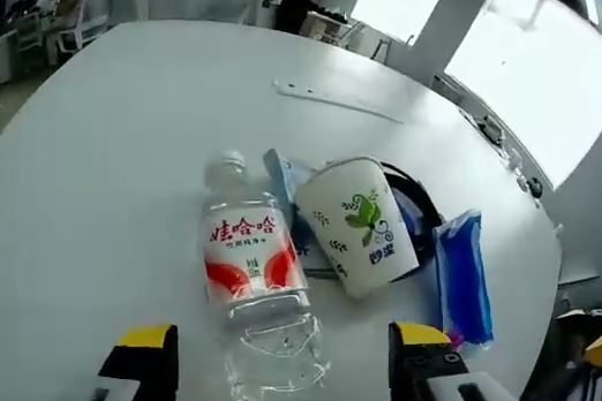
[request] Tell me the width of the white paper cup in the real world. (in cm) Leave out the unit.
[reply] 5.9
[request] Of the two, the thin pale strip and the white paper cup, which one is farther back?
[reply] thin pale strip
